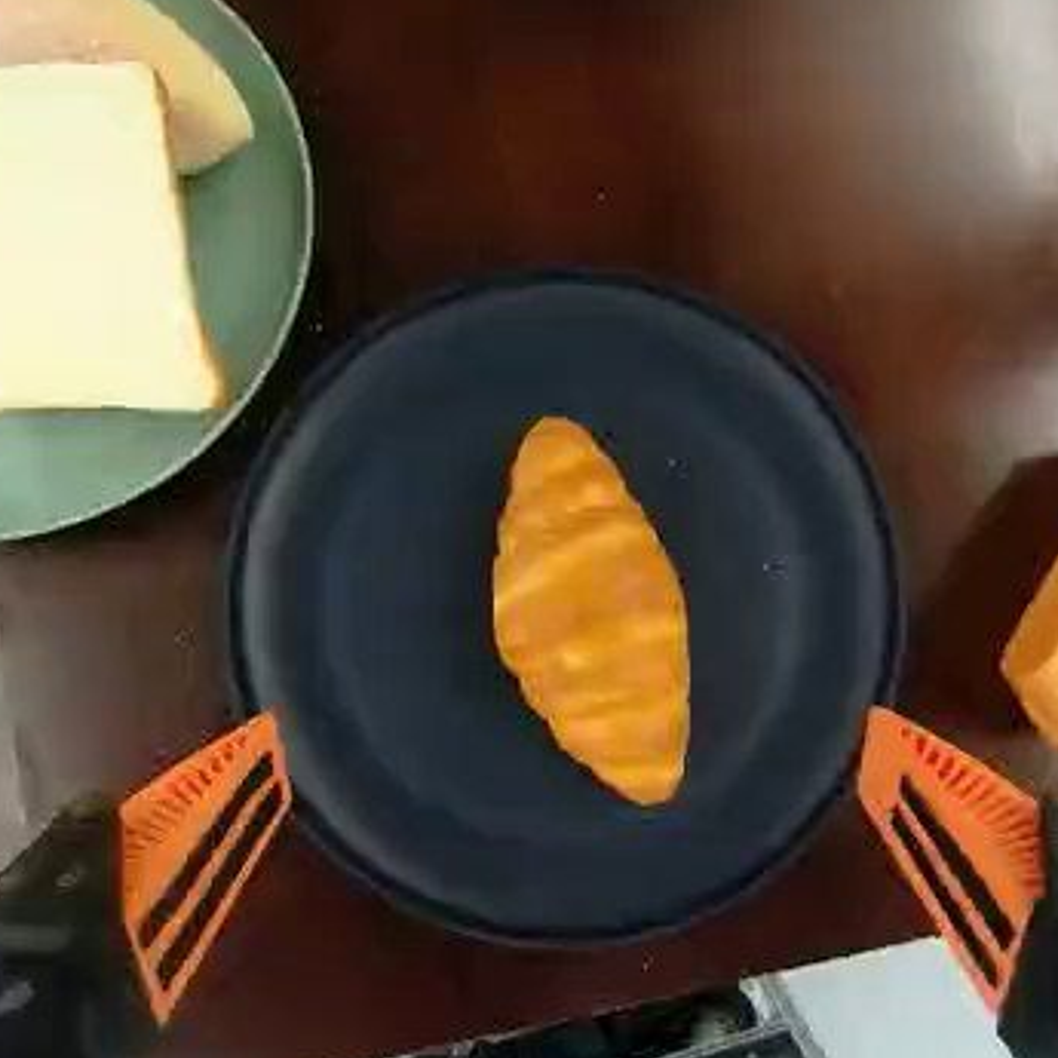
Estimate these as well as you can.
How long is it, the croissant? Reply in plain English. -> Somewhere around 122mm.
Need the farther of the croissant and the table from the camera. Reply in plain English. -> The table, by depth.
Could you tell me the width of the croissant? Reply in plain English. -> 68mm
What's the distance from my viewpoint to the black plate? Reply in plain English. -> I'd say 280mm.
